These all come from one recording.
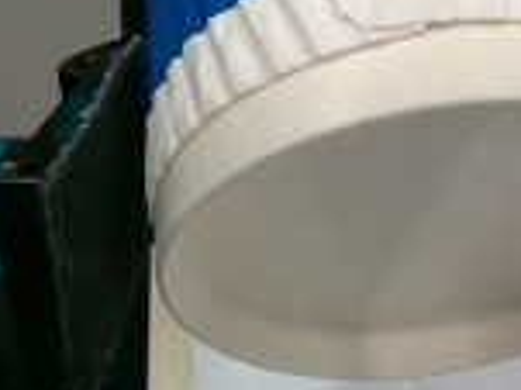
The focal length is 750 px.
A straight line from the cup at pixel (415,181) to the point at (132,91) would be 4.5 centimetres long.
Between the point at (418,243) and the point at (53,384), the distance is 4.3 centimetres.
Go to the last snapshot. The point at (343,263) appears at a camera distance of 8.2 centimetres.
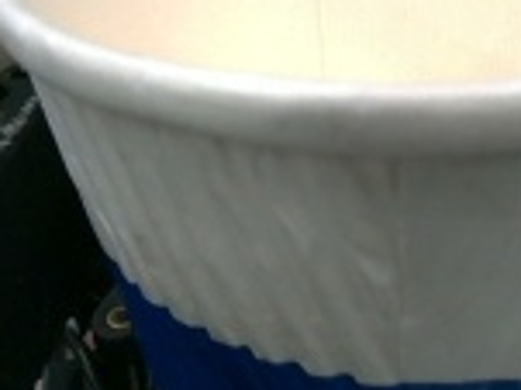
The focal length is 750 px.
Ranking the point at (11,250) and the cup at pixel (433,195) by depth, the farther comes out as the point at (11,250).
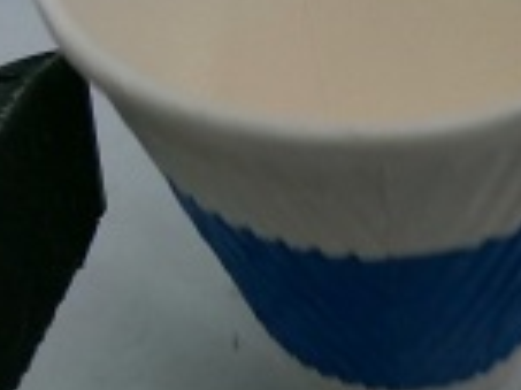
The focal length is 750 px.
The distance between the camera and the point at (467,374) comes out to 12.0 centimetres.
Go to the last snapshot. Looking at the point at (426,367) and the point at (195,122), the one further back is the point at (426,367).
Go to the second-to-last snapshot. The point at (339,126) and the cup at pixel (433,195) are 0.8 centimetres apart.
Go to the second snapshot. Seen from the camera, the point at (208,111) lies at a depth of 4.7 centimetres.
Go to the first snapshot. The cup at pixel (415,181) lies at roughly 7.2 centimetres from the camera.
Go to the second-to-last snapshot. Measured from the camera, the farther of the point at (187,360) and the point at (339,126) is the point at (187,360).
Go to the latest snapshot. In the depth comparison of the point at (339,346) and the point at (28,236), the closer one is the point at (28,236).
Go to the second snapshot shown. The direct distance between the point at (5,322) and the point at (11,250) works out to 0.8 centimetres.
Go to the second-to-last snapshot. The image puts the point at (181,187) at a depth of 5.3 centimetres.
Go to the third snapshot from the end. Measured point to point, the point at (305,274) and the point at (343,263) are 0.4 centimetres apart.
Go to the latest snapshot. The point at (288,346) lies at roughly 12.9 centimetres from the camera.
